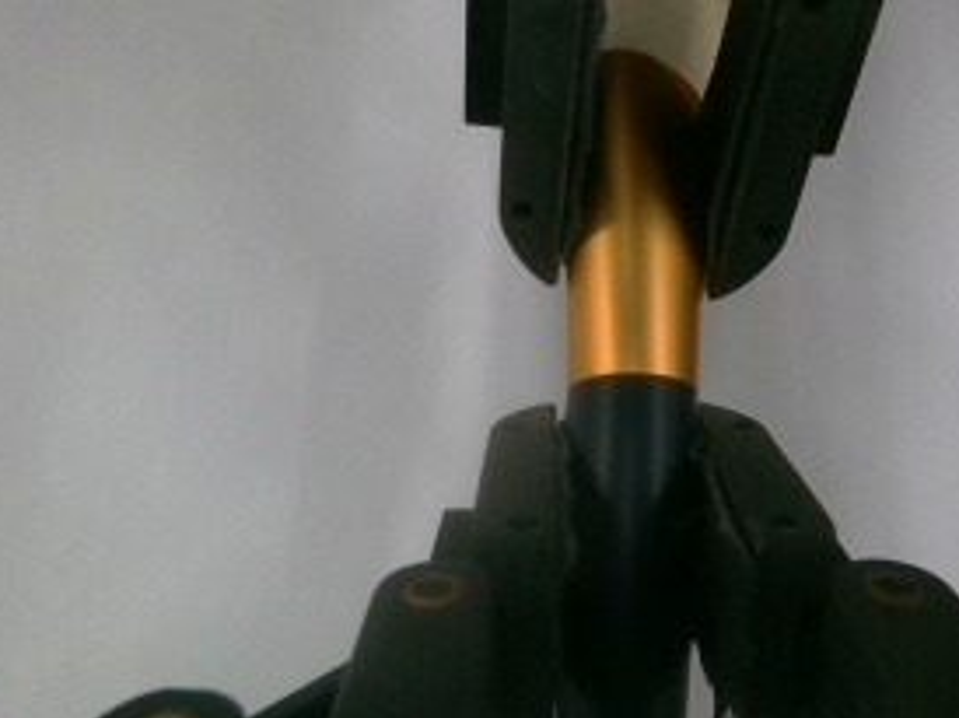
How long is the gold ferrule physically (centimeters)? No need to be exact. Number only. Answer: 4
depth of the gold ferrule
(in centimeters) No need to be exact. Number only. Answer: 9
